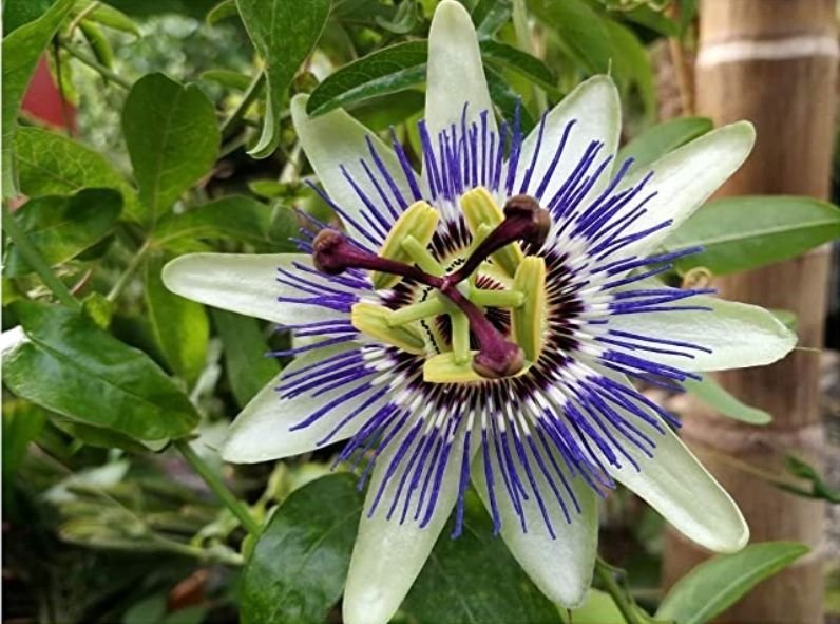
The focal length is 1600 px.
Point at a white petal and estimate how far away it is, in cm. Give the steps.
Location: (712, 333)
Endpoints: (609, 326), (795, 339)
Apparent span = √((795 - 609)² + (339 - 326)²) = 186 px
True span ≈ 2.6 cm
Distance = focal length · true span / apparent span = 1600 · 2.6 / 186 = 22.4 cm
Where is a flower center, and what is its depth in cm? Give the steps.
Location: (455, 287)
Endpoints: (316, 264), (543, 300)
Apparent span = √((543 - 316)² + (300 - 264)²) = 230 px
True span ≈ 3.2 cm
Distance = focal length · true span / apparent span = 1600 · 3.2 / 230 = 22.3 cm
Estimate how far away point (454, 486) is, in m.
0.231
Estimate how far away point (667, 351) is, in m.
0.222
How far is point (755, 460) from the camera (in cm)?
32.7
